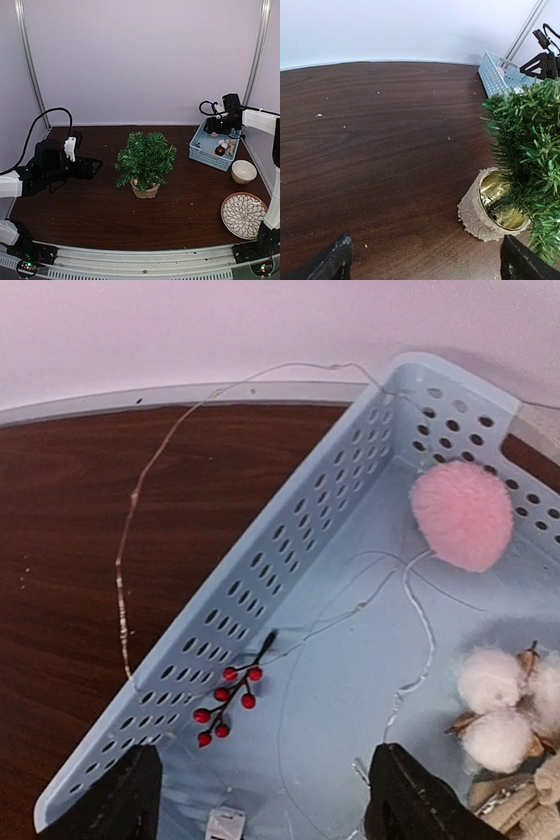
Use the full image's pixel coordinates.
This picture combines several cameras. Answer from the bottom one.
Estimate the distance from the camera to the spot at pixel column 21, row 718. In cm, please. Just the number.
22.7

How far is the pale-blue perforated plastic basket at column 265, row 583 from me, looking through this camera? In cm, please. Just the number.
18.7

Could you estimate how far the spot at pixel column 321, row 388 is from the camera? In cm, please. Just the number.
27.8

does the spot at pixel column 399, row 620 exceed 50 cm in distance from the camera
no

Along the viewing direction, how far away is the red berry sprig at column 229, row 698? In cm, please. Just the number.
20.4

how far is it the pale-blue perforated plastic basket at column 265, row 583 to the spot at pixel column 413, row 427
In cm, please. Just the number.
12.3

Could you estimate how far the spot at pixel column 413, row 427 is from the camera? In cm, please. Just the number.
21.1

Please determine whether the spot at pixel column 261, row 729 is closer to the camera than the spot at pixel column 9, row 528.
yes

